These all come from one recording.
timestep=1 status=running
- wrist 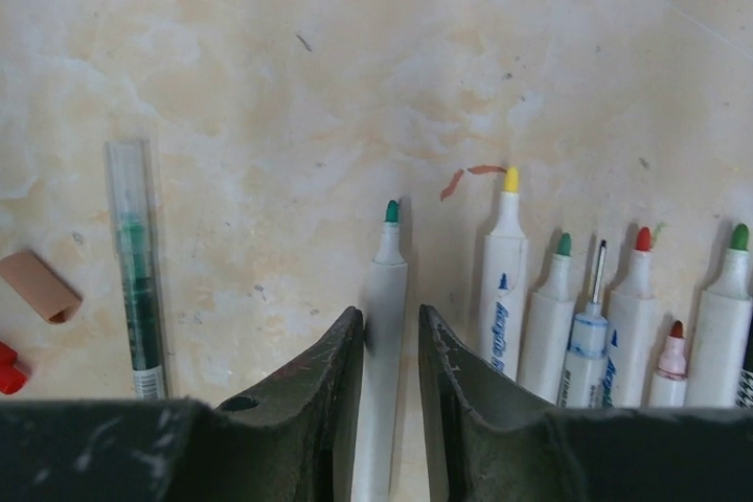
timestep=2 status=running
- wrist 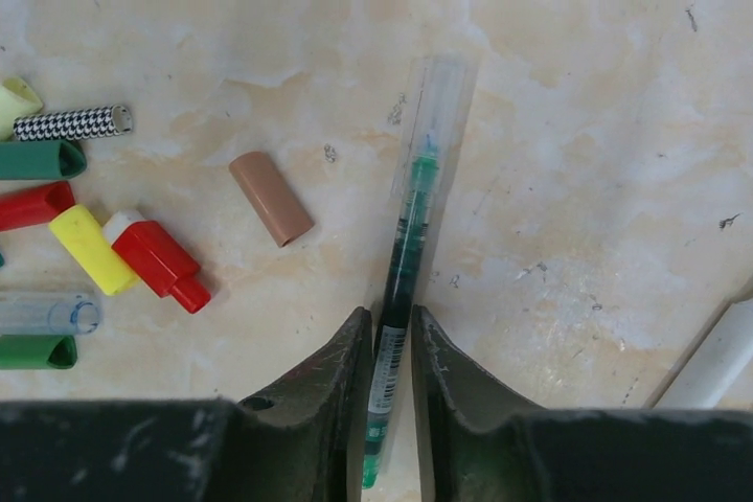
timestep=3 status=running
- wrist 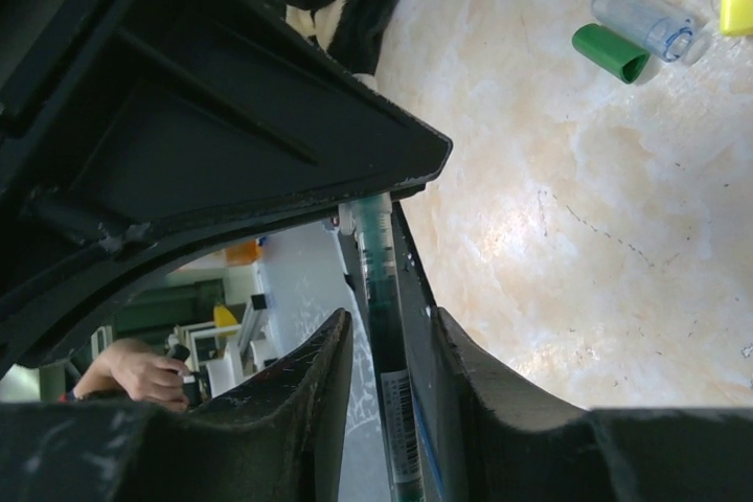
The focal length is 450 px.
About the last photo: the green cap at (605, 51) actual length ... 3 centimetres
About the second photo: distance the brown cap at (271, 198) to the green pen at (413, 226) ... 5 centimetres
